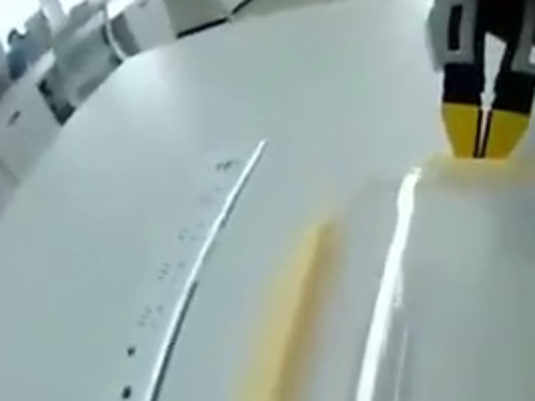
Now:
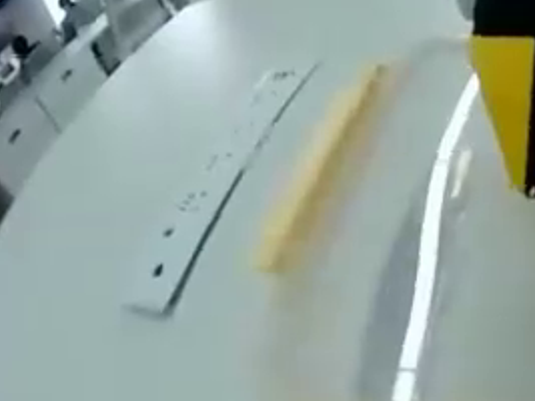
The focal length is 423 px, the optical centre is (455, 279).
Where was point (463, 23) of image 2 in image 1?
[410, 104]
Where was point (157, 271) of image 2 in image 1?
[125, 393]
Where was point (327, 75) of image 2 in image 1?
[273, 168]
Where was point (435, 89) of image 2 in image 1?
[384, 193]
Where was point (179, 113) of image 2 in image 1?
[127, 199]
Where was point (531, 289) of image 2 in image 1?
out of view
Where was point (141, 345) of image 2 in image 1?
out of view
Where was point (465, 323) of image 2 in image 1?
out of view
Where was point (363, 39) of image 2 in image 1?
[308, 122]
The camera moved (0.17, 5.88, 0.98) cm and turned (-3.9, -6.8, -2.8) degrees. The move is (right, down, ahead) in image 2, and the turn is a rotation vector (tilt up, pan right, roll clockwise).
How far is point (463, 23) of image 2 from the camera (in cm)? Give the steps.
Same point in image 1: (410, 104)
Lens distortion: too large to triangulate
Depth by eye ≈ 36.9 cm
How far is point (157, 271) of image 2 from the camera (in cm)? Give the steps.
Same point in image 1: (125, 393)
Lens distortion: too large to triangulate
Depth by eye ≈ 24.3 cm
